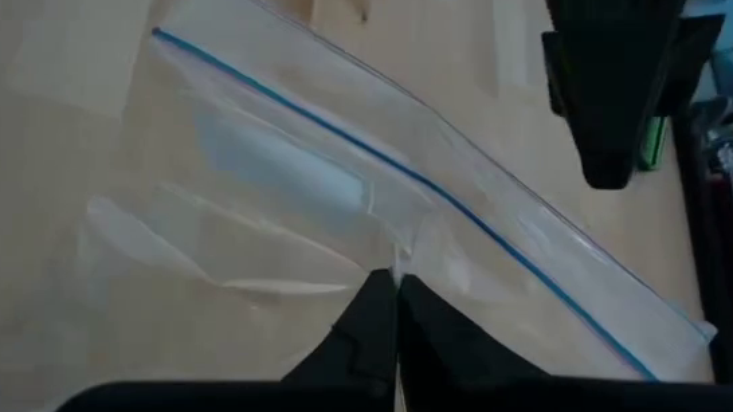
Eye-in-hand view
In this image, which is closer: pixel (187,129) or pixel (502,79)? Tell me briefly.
Depth-wise, of pixel (187,129) and pixel (502,79), the nearer is pixel (187,129).
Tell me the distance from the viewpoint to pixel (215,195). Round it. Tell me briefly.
In this image, the depth of pixel (215,195) is roughly 8 inches.
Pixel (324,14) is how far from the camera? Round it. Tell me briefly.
The camera is separated from pixel (324,14) by 11 inches.
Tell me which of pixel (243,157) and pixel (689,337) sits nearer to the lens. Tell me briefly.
Comparing pixel (243,157) and pixel (689,337), the smaller distance from the camera belongs to pixel (243,157).
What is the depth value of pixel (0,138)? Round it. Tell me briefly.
Pixel (0,138) lies at roughly 6 inches from the camera.
